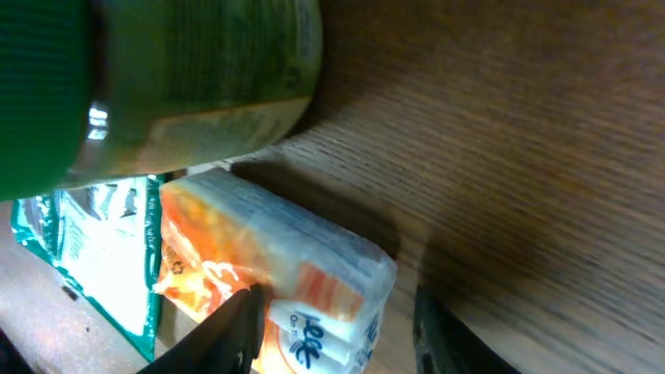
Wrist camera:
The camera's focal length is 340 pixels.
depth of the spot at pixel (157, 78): 53mm.
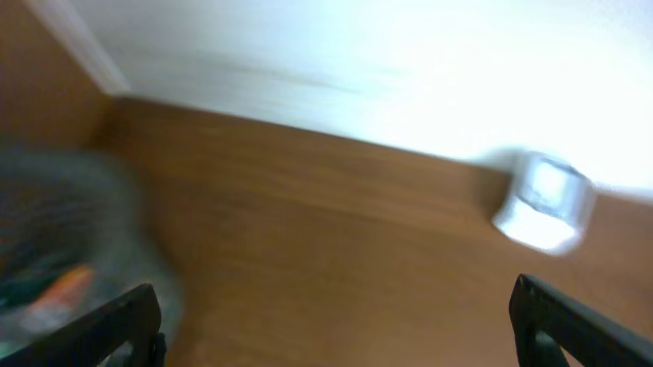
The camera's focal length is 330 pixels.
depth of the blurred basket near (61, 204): 472mm.
